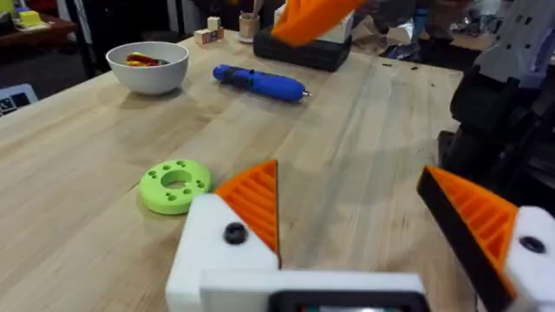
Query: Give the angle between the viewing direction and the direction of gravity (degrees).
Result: Approx. 54 deg
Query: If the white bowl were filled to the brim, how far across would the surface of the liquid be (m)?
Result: Approx. 0.141 metres
